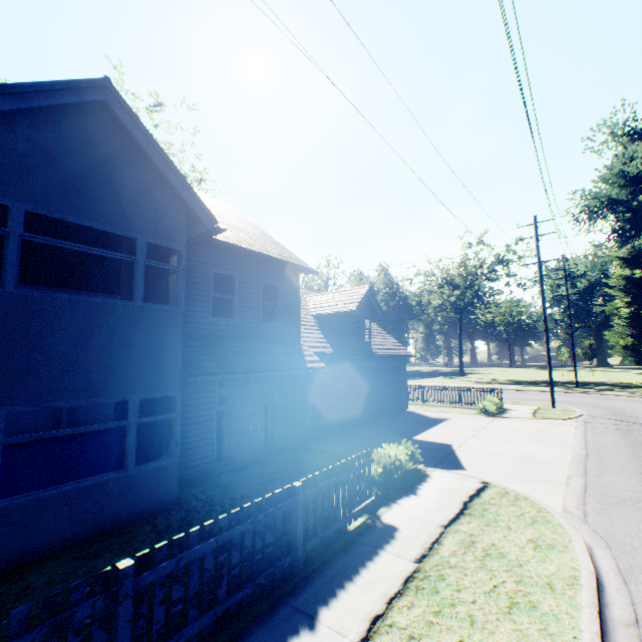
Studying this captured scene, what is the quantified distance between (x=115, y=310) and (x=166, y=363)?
1.56m

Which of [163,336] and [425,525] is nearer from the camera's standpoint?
[425,525]

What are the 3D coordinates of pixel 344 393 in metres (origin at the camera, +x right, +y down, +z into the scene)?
(1.10, 3.39, 14.96)

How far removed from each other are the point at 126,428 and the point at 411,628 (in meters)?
6.07

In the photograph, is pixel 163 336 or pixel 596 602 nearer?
pixel 596 602

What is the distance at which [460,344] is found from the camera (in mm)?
50219

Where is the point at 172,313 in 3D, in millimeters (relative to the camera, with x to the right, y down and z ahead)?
(-3533, -178, 7613)

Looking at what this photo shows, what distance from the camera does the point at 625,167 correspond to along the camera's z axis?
3684 centimetres

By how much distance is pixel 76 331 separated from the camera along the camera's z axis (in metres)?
6.12

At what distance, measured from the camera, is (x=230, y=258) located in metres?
10.5

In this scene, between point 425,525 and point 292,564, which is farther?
point 425,525

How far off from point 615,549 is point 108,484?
9.18m

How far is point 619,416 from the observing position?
1664 cm

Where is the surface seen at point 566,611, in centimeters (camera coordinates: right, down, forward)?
(304, 360, 398)

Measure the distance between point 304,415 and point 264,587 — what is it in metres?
7.97

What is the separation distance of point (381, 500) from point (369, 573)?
2332mm

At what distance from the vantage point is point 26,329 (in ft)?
18.3

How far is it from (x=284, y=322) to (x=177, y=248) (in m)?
5.16

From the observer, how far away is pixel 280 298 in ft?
39.5

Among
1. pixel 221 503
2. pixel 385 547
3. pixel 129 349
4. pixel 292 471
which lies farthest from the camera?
pixel 292 471

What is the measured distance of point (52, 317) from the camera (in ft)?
19.2

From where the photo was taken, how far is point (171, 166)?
7262 mm

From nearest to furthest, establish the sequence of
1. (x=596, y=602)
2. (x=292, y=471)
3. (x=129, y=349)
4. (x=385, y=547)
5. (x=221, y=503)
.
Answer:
(x=596, y=602) < (x=385, y=547) < (x=129, y=349) < (x=221, y=503) < (x=292, y=471)
